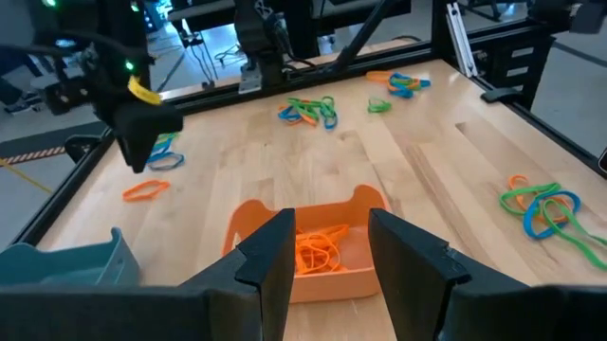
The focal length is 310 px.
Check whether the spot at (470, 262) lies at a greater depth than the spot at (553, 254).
no
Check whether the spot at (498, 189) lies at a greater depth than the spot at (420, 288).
yes
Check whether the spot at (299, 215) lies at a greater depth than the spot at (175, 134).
no
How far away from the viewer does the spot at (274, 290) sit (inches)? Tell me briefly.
From the lens, the spot at (274, 290) is about 2.7 inches away.
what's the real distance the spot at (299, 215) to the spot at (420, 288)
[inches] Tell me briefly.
The straight-line distance between the spot at (299, 215) and the spot at (420, 288) is 10.6 inches.
